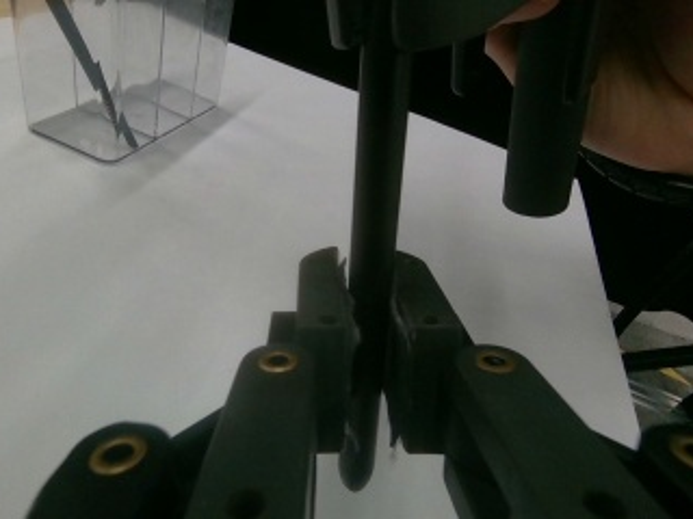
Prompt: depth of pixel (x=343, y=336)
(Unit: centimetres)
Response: 7.6 cm

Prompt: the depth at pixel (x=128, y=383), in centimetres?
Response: 16.3 cm

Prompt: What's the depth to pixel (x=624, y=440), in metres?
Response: 0.221 m

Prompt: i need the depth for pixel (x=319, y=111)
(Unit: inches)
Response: 15.8 in

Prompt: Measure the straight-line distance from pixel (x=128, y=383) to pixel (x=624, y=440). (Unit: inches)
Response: 8.5 in

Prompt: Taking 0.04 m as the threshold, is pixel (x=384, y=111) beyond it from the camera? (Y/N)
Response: Y

